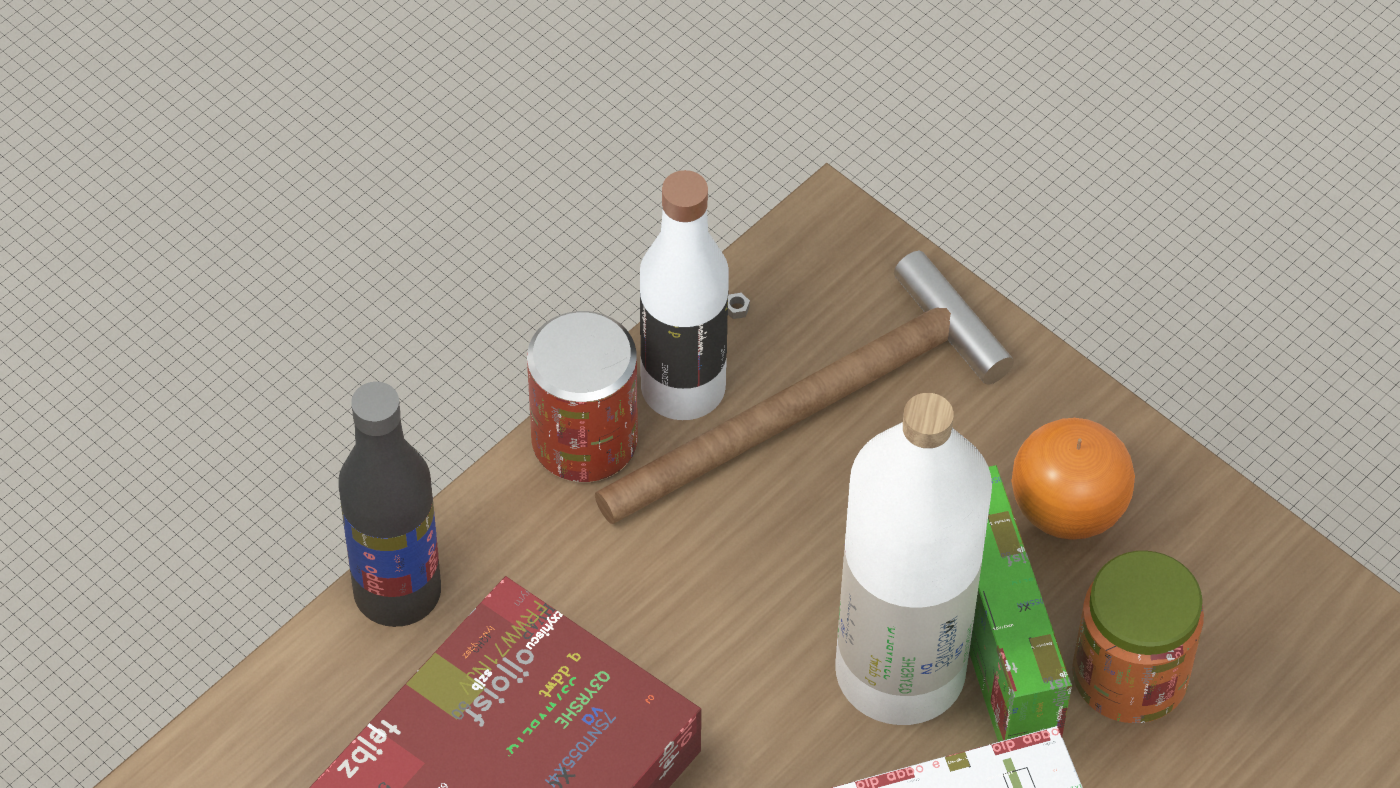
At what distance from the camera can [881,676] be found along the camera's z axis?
240.0 centimetres

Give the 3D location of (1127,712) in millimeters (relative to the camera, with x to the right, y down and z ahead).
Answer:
(283, 211, 2433)

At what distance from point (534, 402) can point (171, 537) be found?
100.3 cm

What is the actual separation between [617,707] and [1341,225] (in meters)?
1.467

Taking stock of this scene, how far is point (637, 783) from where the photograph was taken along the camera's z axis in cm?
235.8

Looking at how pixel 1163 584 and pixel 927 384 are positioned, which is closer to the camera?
pixel 1163 584

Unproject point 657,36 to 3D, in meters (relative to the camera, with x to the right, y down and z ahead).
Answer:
(-0.043, -0.365, 3.753)

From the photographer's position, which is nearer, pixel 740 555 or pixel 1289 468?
pixel 740 555

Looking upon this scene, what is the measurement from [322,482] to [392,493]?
3.620 feet

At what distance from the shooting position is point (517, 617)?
2422 millimetres

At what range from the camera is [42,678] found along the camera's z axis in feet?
10.939

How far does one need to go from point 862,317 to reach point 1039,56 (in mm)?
1171

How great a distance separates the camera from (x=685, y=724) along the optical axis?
2379mm

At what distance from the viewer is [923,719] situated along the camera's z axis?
8.027ft

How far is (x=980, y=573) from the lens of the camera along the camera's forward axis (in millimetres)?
2414

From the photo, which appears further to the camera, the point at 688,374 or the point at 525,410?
the point at 525,410

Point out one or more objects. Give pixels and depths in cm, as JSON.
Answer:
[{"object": "jar", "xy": [1138, 637], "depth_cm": 236.6}, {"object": "nut", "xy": [741, 301], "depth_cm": 263.3}]

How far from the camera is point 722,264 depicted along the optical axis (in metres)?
2.472
